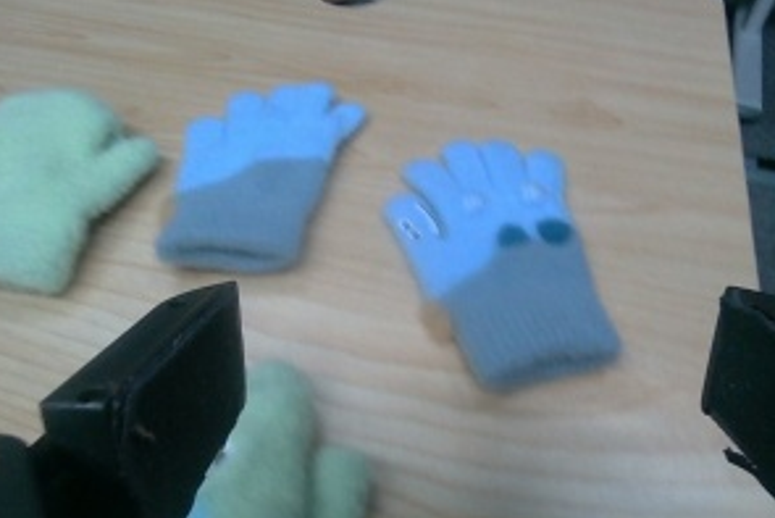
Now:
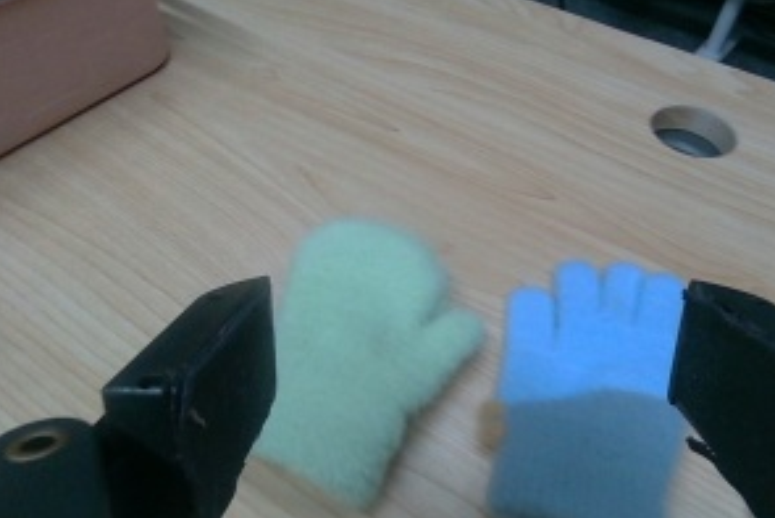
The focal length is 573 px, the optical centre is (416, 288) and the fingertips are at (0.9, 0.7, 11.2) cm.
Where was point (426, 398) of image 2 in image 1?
[104, 202]
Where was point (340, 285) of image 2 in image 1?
[14, 140]
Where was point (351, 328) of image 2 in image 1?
[27, 167]
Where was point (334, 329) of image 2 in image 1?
[13, 174]
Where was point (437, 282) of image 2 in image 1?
[105, 119]
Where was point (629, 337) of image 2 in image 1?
[285, 128]
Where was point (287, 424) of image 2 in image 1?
out of view
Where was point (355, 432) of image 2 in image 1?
[35, 234]
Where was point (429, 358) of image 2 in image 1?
[103, 174]
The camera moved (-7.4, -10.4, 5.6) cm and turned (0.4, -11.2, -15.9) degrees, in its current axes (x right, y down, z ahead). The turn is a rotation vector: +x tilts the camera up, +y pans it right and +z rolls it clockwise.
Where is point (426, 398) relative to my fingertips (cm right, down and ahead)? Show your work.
Same point in image 1: (104, 202)
Lens distortion: small
With the camera's turn undone = (104, 202) rotated by (-0.4, 11.2, 15.9) degrees = (267, 151)
Disparity in y = 151 - 398 = -247 px
Pixels from centre = 151 - 288 = -137 px
Depth = (focal length * move down - pixels from centre * move ahead) / disparity = (573 * (-10.4) - (-137) * 5.6) / (-247) = (-5959.2 - (-767.2)) / (-247) = -5192 / (-247) = 21.0 cm
Right of the camera = (x - centre x) * depth / focal length = (426 - 416) * 21.0 / 573 = 0.4 cm
Down from the camera = (y - centre y) * depth / focal length = (398 - 288) * 21.0 / 573 = 4.0 cm
Offset = (right, down, depth) - fingertips = (0.4, 4.0, 21.0) - (0.9, 0.7, 11.2) = (-0.5, 3.3, 9.8) cm
Between the fingers? no
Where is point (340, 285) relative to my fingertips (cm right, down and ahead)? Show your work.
Same point in image 1: (14, 140)
Lens distortion: small
With the camera's turn undone = (14, 140) rotated by (-0.4, 11.2, 15.9) degrees = (210, 79)
Disparity in y = 79 - 285 = -206 px
Pixels from centre = 79 - 288 = -209 px
Depth = (focal length * move down - pixels from centre * move ahead) / disparity = (573 * (-10.4) - (-209) * 5.6) / (-206) = (-5959.2 - (-1170.4)) / (-206) = -4788.8 / (-206) = 23.2 cm
Right of the camera = (x - centre x) * depth / focal length = (340 - 416) * 23.2 / 573 = -3.1 cm
Down from the camera = (y - centre y) * depth / focal length = (285 - 288) * 23.2 / 573 = -0.1 cm
Offset = (right, down, depth) - fingertips = (-3.1, -0.1, 23.2) - (0.9, 0.7, 11.2) = (-4.0, -0.8, 12.0) cm
Between the fingers? no
